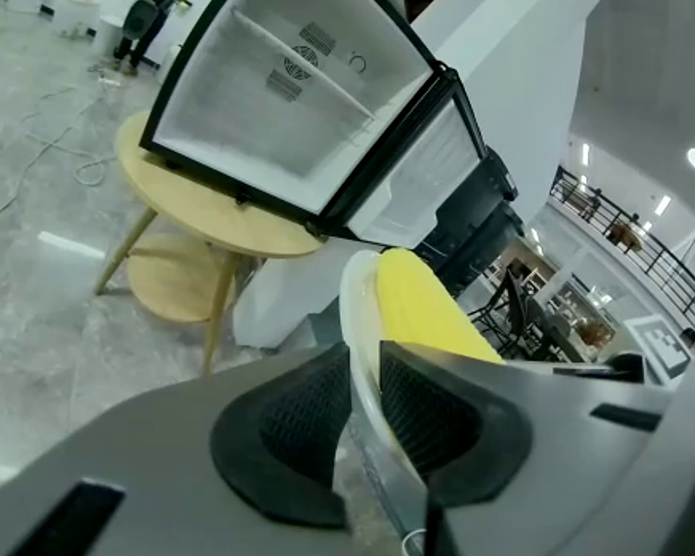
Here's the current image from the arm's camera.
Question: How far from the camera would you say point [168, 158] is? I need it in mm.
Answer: 353 mm

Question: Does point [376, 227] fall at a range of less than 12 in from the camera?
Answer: no

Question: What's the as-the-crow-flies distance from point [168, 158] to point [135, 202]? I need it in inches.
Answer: 42.6 in

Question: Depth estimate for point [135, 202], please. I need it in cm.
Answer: 103.4 cm

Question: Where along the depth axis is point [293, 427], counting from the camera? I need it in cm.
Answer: 7.3 cm

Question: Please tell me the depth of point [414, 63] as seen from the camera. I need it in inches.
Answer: 14.2 in

